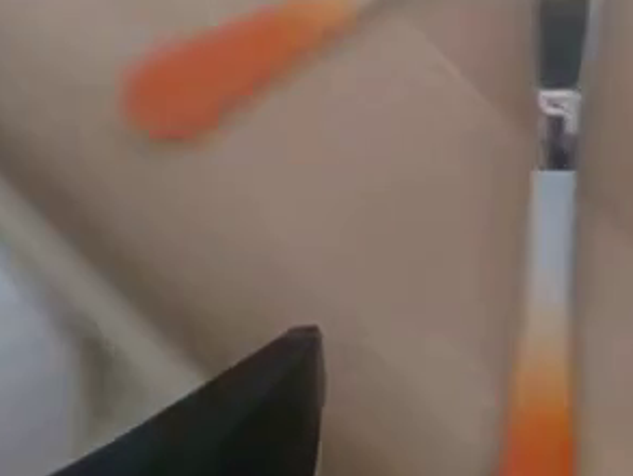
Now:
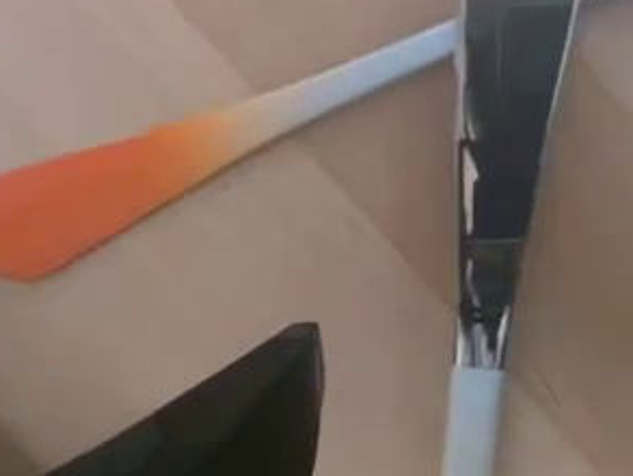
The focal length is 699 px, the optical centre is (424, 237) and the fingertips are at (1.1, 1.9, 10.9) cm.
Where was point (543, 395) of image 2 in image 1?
[611, 207]
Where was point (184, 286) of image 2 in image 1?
[306, 140]
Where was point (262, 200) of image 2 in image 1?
[368, 62]
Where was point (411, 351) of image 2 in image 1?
[498, 174]
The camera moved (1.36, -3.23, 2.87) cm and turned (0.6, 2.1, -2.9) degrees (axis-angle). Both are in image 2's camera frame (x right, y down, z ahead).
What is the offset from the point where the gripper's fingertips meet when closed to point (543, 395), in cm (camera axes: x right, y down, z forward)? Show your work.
Match in image 1: (611, 207)
Lens distortion: small
Corrected for the turn = (611, 207) rotated by (-0.6, -2.1, 2.9) degrees = (585, 223)
Parallax in y = 223 − 395 = -172 px
Pixels from centre = 223 − 237 = -14 px
Depth = (focal length × move down − pixels from centre × move ahead) / parallax = (699 × (-3.23) − (-14) × 2.87) / (-172) = (-2257.77 − (-40.18)) / (-172) = -2217.59 / (-172) = 12.9 cm
Right of the camera = (x − centre x) × depth / focal length = (543 − 424) × 12.9 / 699 = 2.2 cm
Down from the camera = (y − centre y) × depth / focal length = (395 − 237) × 12.9 / 699 = 2.9 cm
Offset = (right, down, depth) − fingertips = (2.2, 2.9, 12.9) − (1.1, 1.9, 10.9) = (1.1, 1.0, 2.0) cm
Between the fingers? maybe
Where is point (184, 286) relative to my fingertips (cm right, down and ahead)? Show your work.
Match in image 1: (306, 140)
Lens distortion: small
Corrected for the turn = (306, 140) rotated by (-0.6, -2.1, 2.9) degrees = (285, 140)
Parallax in y = 140 − 286 = -146 px
Pixels from centre = 140 − 237 = -97 px
Depth = (focal length × move down − pixels from centre × move ahead) / parallax = (699 × (-3.23) − (-97) × 2.87) / (-146) = (-2257.77 − (-278.39)) / (-146) = -1979.38 / (-146) = 13.6 cm
Right of the camera = (x − centre x) × depth / focal length = (184 − 424) × 13.6 / 699 = -4.7 cm
Down from the camera = (y − centre y) × depth / focal length = (286 − 237) × 13.6 / 699 = 1.0 cm
Offset = (right, down, depth) − fingertips = (-4.7, 1.0, 13.6) − (1.1, 1.9, 10.9) = (-5.8, -0.9, 2.7) cm
Between the fingers? no
